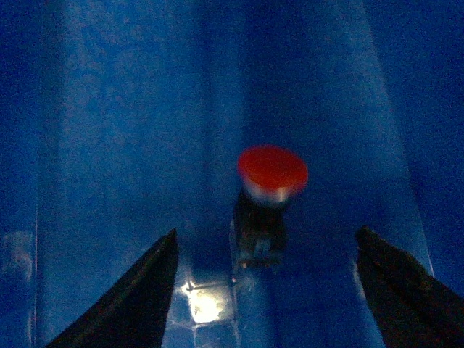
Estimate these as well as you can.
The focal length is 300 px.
1. Find: distance between gripper tips and the large deep blue bin. Report lengths in centimetres. Tell me briefly.
My estimate: 20.5 cm.
